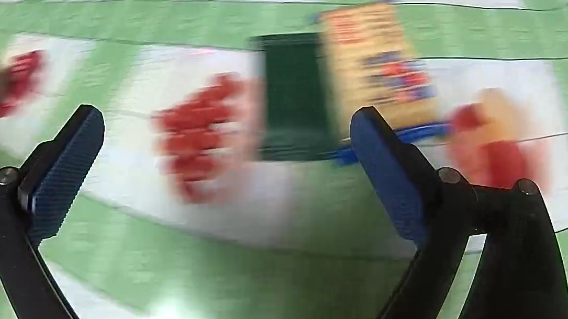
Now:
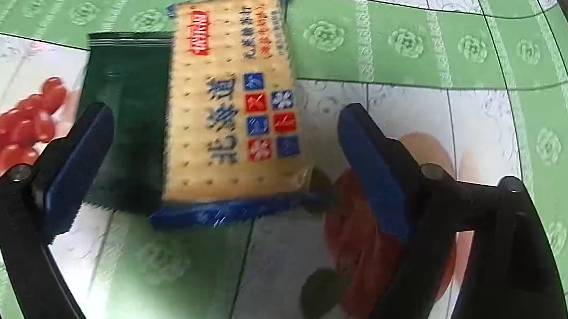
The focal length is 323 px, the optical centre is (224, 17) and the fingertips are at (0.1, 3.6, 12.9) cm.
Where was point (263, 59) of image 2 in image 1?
[394, 42]
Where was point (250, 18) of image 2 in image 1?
[378, 18]
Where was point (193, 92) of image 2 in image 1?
[355, 66]
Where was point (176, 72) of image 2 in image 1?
[340, 55]
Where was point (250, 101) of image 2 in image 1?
[394, 68]
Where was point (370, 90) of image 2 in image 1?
[457, 63]
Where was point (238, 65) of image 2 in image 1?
[380, 47]
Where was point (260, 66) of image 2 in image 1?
[393, 47]
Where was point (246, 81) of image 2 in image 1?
[388, 57]
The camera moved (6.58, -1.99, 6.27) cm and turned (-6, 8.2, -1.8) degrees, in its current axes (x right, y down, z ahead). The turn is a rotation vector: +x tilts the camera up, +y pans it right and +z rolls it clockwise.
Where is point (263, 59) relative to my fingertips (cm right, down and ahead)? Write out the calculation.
Same point in image 1: (394, 42)
Lens distortion: too large to triangulate
Depth by eye: about 14.4 cm
Right of the camera = (x - centre x) * depth / focal length = (263 - 224) * 14.4 / 323 = 1.7 cm
Down from the camera = (y - centre y) * depth / focal length = (59 - 17) * 14.4 / 323 = 1.9 cm
From the fingertips = (right, down, depth) - fingertips = (1.7, 1.9, 14.4) - (0.1, 3.6, 12.9) = (1.6, -1.7, 1.5) cm
If I closed now, would that point be between the fingertips? no
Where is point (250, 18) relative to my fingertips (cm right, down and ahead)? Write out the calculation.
Same point in image 1: (378, 18)
Lens distortion: too large to triangulate
Depth by eye: about 16.0 cm
Right of the camera = (x - centre x) * depth / focal length = (250 - 224) * 16.0 / 323 = 1.3 cm
Down from the camera = (y - centre y) * depth / focal length = (18 - 17) * 16.0 / 323 = 0.0 cm
From the fingertips = (right, down, depth) - fingertips = (1.3, 0.0, 16.0) - (0.1, 3.6, 12.9) = (1.2, -3.6, 3.1) cm
If I closed now, would that point be between the fingertips? no
